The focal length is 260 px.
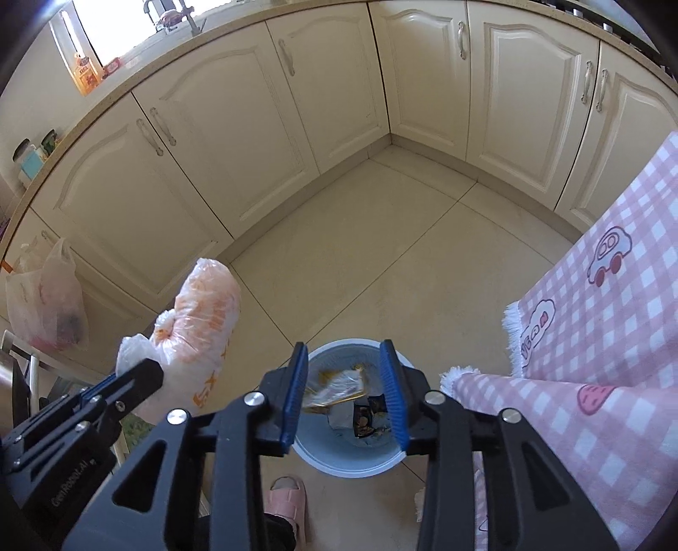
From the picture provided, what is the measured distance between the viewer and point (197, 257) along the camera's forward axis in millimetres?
831

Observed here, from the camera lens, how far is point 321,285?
823 mm

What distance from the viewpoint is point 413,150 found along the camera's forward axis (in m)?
1.060

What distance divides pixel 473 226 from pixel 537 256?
0.850 feet

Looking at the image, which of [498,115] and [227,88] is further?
[498,115]

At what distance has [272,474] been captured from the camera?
558 mm

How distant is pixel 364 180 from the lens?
1031 millimetres

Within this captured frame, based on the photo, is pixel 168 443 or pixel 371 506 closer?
pixel 168 443

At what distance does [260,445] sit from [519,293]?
0.820 meters

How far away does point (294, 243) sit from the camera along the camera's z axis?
36.74 inches

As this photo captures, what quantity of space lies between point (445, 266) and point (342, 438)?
571 millimetres

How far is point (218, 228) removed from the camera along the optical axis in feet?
2.712

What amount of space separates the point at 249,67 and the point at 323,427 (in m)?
0.967

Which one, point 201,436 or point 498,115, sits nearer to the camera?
point 201,436

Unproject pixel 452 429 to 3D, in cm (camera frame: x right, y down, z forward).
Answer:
(3.2, 4.3, 6.3)

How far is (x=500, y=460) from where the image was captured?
2.04 inches

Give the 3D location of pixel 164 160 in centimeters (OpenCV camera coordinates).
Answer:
(-49.7, -34.5, 54.9)

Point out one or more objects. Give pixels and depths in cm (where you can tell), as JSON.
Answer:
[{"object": "gold wrapper", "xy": [334, 387]}, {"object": "pale blue bin", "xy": [399, 459], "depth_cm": 32.1}, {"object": "pink checked cloth", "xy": [592, 338]}]
